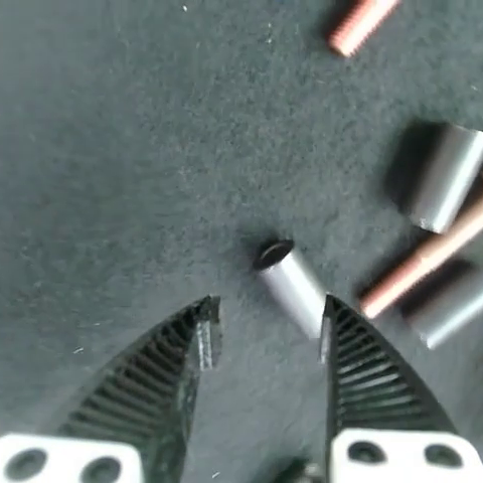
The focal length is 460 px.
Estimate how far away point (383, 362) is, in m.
0.10
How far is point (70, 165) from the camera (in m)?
0.15
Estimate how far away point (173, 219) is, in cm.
16.5
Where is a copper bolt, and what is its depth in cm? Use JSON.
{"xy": [446, 236], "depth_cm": 17.3}
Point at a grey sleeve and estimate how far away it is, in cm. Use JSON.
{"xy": [290, 287], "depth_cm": 16.6}
